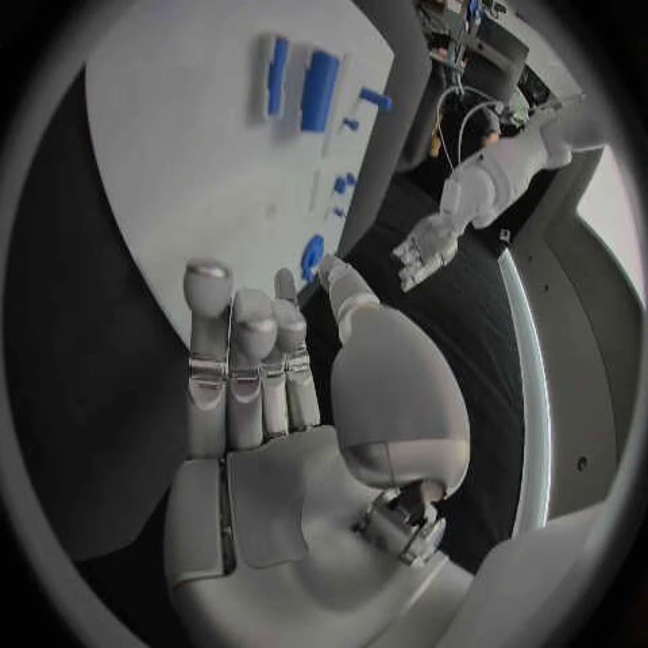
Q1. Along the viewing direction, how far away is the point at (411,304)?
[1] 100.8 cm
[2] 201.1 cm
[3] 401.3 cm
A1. 1

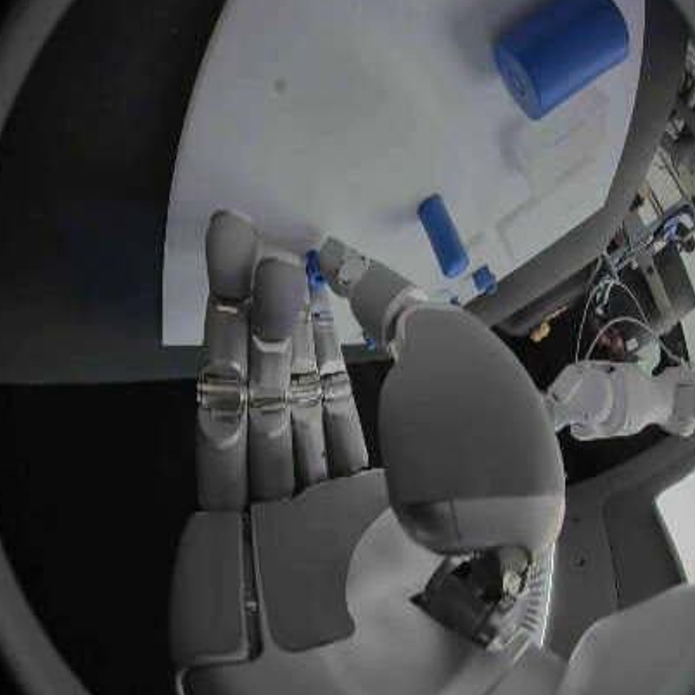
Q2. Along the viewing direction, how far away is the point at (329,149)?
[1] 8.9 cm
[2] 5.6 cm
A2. 1

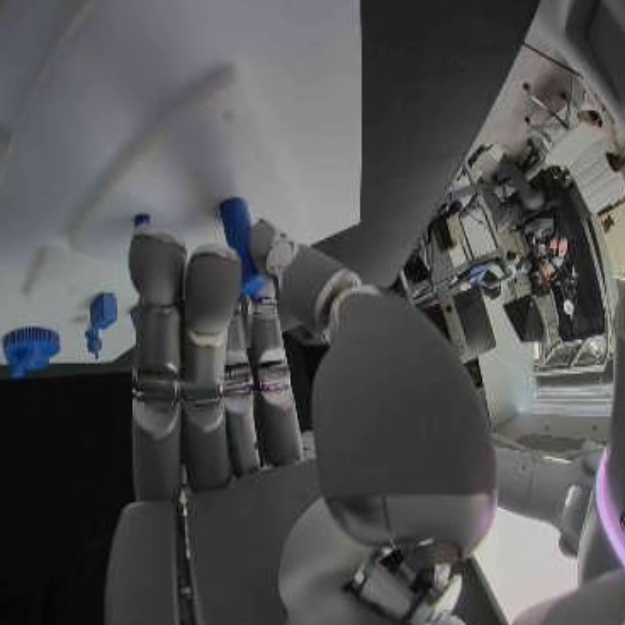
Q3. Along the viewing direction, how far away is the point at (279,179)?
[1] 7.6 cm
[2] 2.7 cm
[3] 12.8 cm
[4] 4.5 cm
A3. 3

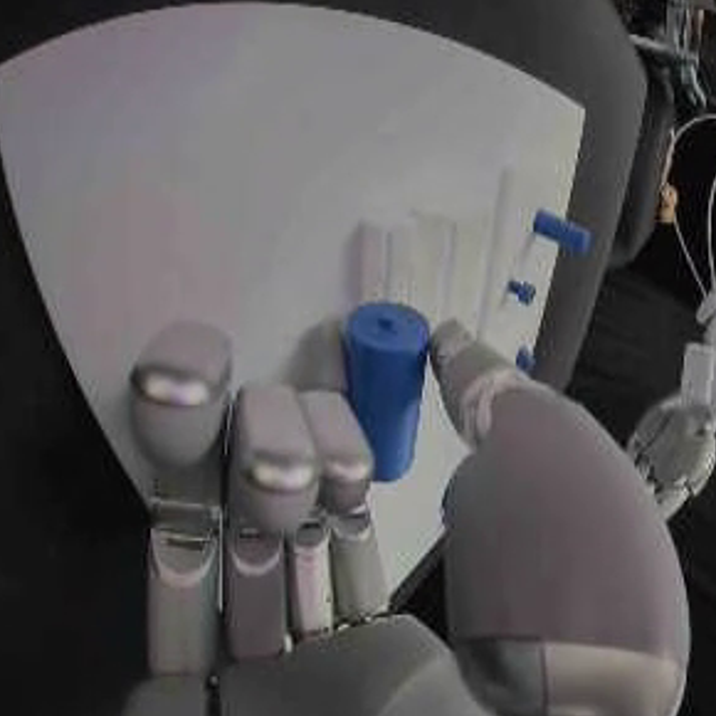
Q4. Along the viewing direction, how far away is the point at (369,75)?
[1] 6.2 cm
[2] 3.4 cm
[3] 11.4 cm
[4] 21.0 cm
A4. 3

